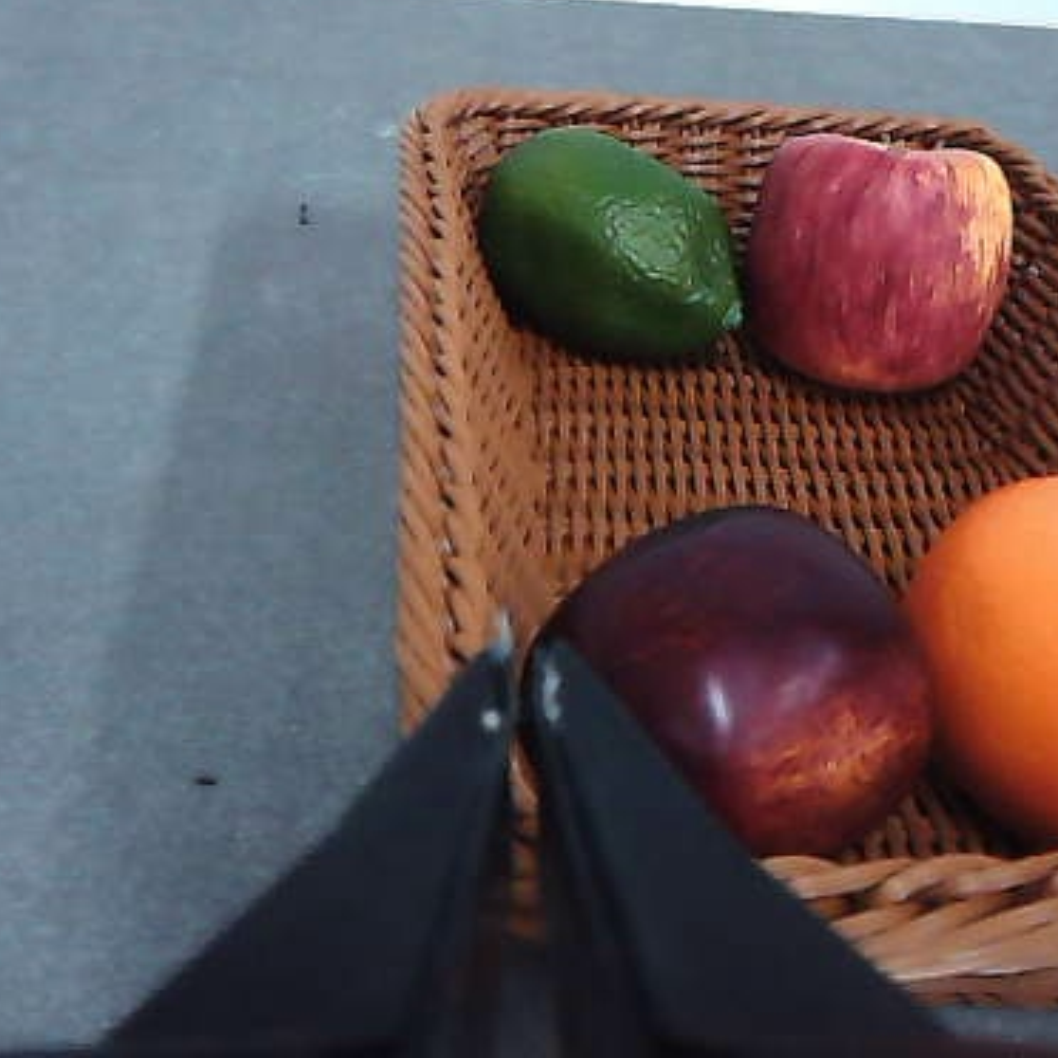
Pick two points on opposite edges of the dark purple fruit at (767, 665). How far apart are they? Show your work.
Actual size ≈ 5.8 cm
Edges: (644, 538), (898, 800)
Size in the image = sqrt((898 - 644)^2 + (800 - 538)^2) = 365 px
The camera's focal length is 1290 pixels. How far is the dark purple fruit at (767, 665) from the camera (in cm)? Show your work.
Depth = focal length * actual size / size in the image = 1290 * 5.8 / 365 = 20.5 cm
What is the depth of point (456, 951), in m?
0.081
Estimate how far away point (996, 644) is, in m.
0.223
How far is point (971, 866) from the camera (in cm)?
17.4
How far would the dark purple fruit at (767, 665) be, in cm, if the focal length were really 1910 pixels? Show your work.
Depth = focal length * actual size / size in the image = 1910 * 5.8 / 365 = 30.4 cm
